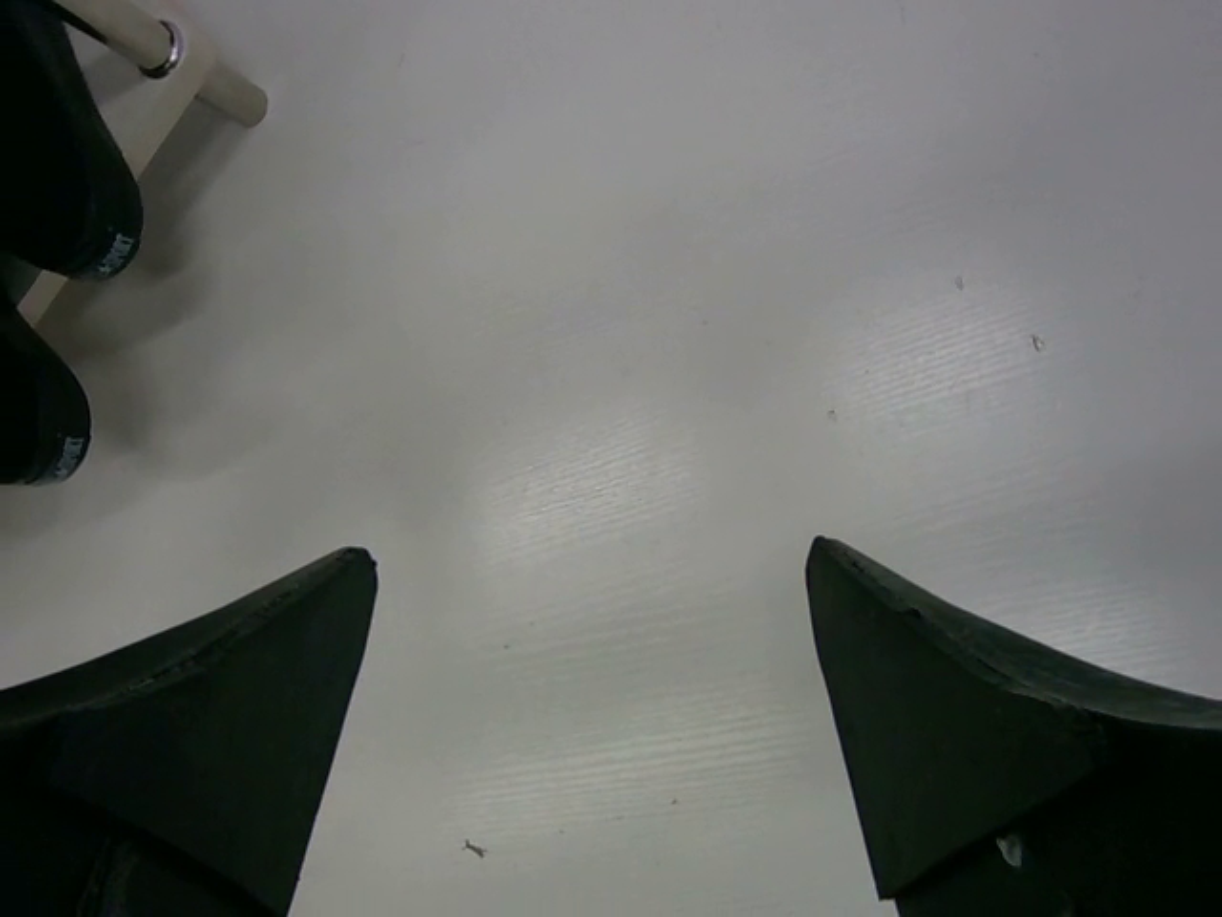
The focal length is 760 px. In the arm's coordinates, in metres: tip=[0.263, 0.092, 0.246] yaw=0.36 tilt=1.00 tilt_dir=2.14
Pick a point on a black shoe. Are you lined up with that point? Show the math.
Black shoe: at (69, 191)
Where the gripper would land if lowered vertically: (750, 542)
Gap right in the picture ~ -0.306 m
Gap up in the picture ~ 0.173 m
Picture right, in the arm's axes = (cos(yaw), sin(yaw)) = (cos(0.36), sin(0.36)) = (0.936, 0.352)
Picture up, in the arm's axes = (-sin(yaw), cos(yaw)) = (-0.352, 0.936)
Move = gap right * picture right + gap up * picture up = -0.306 * (0.936, 0.352) + 0.173 * (-0.352, 0.936) = (-0.347, 0.054) m
New position = tip + move = (0.263, 0.092) + (-0.347, 0.054) = (-0.084, 0.146) m
Distance to move = sqrt((-0.347)**2 + 0.054**2) = 0.351 m
Lined up (within 0.02 m)? 0.351 >= 0.02, so no
